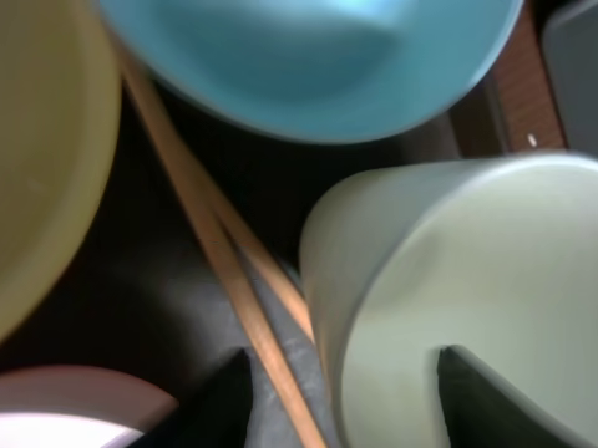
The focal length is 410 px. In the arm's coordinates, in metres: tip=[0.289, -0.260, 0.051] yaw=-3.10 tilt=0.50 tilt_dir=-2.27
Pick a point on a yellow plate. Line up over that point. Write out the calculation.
Yellow plate: pixel (30, 82)
Going straight down, the gripper lands at: (285, 304)
Error right in the image: about -0.075 m
Error up in the image: about 0.072 m
Image right, in the arm's axes = (cos(yaw), sin(yaw)) = (cos(-3.10), sin(-3.10)) = (-0.999, -0.042)
Image up, in the arm's axes = (-sin(yaw), cos(yaw)) = (0.042, -0.999)
Move = error right * image right + error up * image up = -0.075 * (-0.999, -0.042) + 0.072 * (0.042, -0.999) = (0.078, -0.069) m
Goal = tip + move = (0.289, -0.260) + (0.078, -0.069) = (0.367, -0.329) m
Distance to move = sqrt(0.078^2 + (-0.069)^2) = 0.104 m
Lined up to begin with (within 0.02 m)? 0.104 >= 0.02, so no
